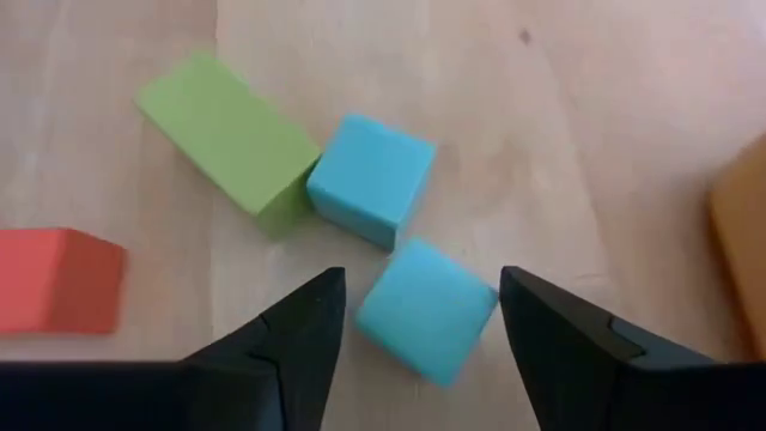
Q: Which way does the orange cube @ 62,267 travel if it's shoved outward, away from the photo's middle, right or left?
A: Left.
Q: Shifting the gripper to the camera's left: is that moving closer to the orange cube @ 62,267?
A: Yes.
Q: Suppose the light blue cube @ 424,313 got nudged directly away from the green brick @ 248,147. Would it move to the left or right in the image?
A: Right.
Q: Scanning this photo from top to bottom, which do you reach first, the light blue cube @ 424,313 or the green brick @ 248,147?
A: The green brick.
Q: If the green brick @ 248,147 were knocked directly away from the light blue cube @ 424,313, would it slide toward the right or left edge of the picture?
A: Left.
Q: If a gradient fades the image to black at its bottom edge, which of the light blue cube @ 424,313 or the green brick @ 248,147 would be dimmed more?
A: The light blue cube.
